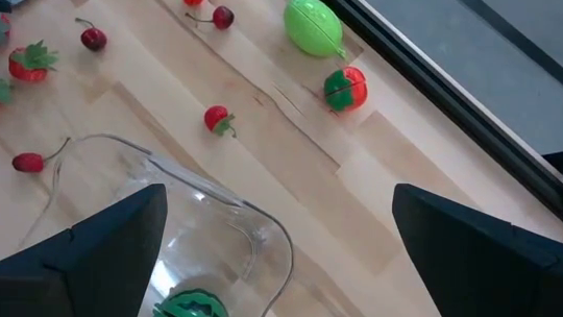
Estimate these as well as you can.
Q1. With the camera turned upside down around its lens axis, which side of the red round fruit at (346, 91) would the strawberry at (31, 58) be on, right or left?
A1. Right

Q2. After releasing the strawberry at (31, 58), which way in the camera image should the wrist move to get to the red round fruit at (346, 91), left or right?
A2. Right

